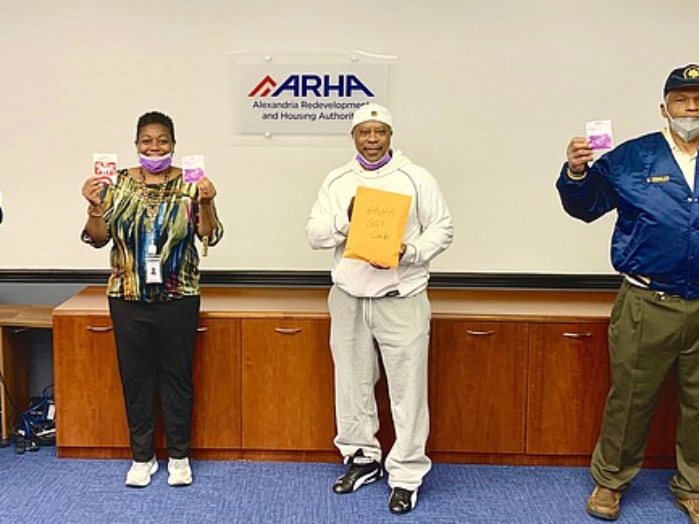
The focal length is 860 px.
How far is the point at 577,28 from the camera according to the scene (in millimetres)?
4433

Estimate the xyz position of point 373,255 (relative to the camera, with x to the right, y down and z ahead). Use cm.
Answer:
(10, -3, 347)

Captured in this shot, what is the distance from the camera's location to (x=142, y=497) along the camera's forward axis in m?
3.72

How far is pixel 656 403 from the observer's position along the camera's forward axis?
11.8 ft

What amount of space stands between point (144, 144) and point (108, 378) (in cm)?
119

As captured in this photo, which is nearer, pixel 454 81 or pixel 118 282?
pixel 118 282

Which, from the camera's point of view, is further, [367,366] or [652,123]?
[652,123]

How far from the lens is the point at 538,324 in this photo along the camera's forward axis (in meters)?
4.04

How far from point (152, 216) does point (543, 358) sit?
190 cm

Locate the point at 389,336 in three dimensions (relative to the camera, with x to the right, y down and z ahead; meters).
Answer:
(0.17, 0.31, 3.65)

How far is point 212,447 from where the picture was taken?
13.6ft

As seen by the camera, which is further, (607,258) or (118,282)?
(607,258)

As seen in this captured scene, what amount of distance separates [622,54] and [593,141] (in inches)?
52.1

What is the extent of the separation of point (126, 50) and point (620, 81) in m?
2.56

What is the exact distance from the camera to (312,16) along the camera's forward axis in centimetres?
442

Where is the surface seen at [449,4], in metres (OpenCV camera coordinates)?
(0.51, -1.32, 4.42)

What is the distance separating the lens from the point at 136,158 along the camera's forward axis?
4.57m

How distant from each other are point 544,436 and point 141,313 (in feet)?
6.42

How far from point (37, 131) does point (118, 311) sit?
140 cm

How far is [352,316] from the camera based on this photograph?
3.72 m

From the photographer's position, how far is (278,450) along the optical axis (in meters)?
4.14
